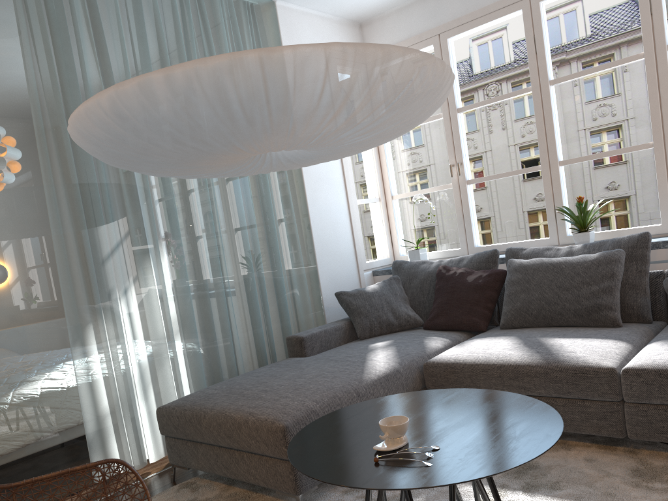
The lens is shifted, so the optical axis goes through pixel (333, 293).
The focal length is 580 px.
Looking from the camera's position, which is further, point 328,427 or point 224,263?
point 224,263

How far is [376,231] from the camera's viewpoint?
40.9 metres

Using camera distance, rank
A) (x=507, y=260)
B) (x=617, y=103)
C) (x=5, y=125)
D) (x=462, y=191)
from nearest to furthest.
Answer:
(x=5, y=125) → (x=507, y=260) → (x=462, y=191) → (x=617, y=103)

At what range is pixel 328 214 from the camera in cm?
428

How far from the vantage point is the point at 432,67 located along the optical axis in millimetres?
1871

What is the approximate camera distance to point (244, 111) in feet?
5.58

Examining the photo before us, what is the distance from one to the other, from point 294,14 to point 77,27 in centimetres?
169

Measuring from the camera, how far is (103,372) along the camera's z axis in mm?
2933

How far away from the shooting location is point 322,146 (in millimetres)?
2132

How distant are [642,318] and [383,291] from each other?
1556 millimetres

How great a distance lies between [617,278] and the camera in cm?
301

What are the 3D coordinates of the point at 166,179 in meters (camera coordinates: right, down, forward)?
(-0.95, -0.65, 3.27)

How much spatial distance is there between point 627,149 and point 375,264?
1951mm

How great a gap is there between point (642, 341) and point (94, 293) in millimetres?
2691

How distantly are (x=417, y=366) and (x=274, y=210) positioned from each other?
1.52 m

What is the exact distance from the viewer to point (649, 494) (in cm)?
209

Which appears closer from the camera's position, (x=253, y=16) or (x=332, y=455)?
(x=332, y=455)

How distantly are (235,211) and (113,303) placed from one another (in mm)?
996

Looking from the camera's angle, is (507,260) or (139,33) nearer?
(139,33)

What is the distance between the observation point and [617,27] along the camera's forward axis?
169 ft

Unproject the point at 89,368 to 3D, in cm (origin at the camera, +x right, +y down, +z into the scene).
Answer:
(-122, 37, 288)

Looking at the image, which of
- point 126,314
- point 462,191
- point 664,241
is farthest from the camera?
point 462,191

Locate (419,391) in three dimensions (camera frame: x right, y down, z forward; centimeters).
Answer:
(33, 38, 222)
